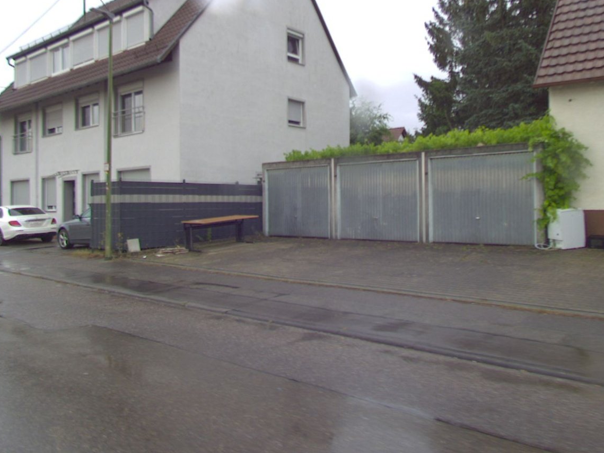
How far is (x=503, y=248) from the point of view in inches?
478

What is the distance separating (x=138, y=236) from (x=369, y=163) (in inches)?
259

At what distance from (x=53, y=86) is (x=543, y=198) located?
20.3m

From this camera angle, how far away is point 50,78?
24.1 m

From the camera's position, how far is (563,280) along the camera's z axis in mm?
8381

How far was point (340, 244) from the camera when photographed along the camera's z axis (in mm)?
14728

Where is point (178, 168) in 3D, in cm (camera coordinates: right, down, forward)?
(-412, -188, 1771)

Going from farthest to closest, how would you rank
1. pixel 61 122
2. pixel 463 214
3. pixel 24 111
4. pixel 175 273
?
pixel 24 111
pixel 61 122
pixel 463 214
pixel 175 273

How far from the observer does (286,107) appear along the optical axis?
21550 mm

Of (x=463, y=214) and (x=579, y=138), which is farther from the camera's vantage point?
(x=463, y=214)

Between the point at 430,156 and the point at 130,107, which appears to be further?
the point at 130,107

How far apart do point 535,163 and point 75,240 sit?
44.0ft

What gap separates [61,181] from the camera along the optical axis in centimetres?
2321

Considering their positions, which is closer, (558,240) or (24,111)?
(558,240)

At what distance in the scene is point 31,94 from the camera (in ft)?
79.5

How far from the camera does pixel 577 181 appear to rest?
463 inches

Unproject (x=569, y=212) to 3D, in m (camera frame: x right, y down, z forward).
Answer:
(5.80, -0.28, 11.28)

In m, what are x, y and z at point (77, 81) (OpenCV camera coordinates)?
(-8.92, -5.60, 21.01)

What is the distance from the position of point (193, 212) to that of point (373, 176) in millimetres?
5321

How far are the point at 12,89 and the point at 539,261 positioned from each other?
27.0 m

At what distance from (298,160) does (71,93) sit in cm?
1131

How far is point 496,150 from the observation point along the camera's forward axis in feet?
40.5

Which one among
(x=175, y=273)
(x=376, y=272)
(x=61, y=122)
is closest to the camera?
(x=376, y=272)
